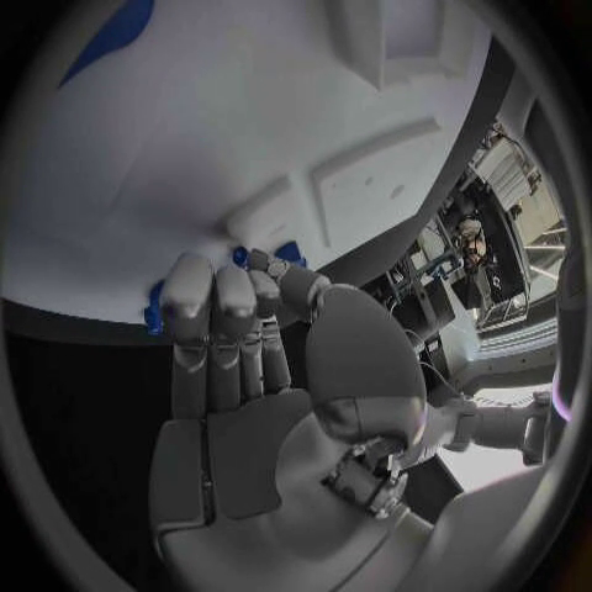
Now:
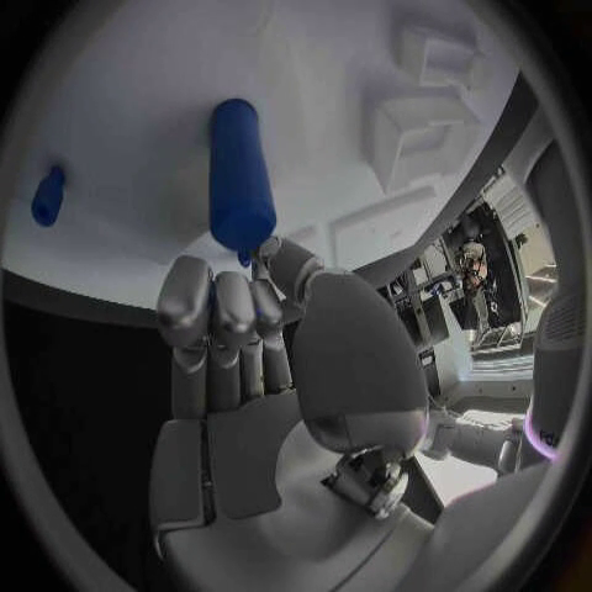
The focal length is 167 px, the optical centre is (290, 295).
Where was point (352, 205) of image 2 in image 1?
[335, 139]
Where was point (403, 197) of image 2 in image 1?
[402, 131]
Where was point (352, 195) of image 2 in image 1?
[333, 121]
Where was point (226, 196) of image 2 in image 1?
moved
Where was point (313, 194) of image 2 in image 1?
[276, 118]
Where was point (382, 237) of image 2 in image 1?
[381, 196]
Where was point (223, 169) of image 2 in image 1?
moved
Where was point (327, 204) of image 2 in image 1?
[300, 136]
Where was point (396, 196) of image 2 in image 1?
[392, 130]
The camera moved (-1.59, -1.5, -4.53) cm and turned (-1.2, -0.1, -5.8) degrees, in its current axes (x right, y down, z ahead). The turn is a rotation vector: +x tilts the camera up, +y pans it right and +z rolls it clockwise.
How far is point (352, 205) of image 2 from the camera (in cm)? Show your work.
Same point in image 1: (335, 139)
Lens distortion: too large to triangulate
Depth by eye ~ 12.8 cm
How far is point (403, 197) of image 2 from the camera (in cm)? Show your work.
Same point in image 1: (402, 131)
Lens distortion: too large to triangulate
Depth by eye ~ 12.6 cm
